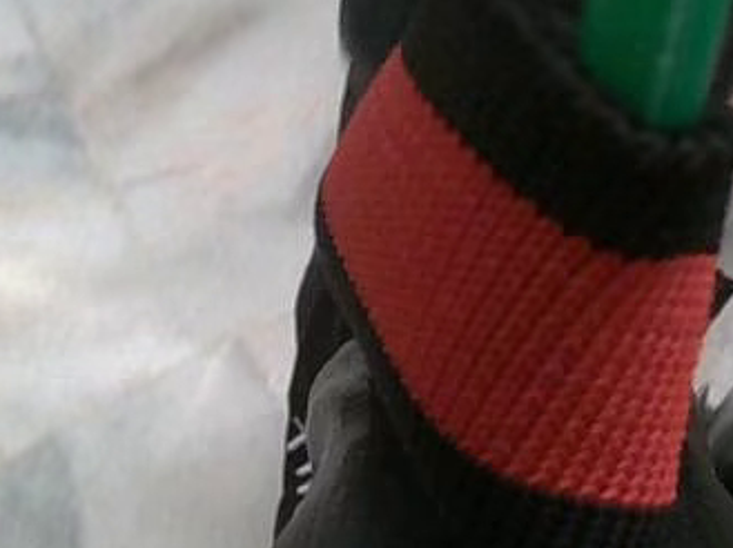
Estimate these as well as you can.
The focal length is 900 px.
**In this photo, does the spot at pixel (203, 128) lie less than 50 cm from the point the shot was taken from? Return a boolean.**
false

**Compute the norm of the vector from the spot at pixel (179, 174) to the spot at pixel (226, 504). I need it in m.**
~0.324 m

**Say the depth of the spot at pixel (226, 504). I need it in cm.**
~75.3 cm

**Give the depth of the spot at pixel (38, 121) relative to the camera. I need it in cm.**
~89.9 cm

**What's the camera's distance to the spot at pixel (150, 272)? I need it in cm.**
~83.8 cm

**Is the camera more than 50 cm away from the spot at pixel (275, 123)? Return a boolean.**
true

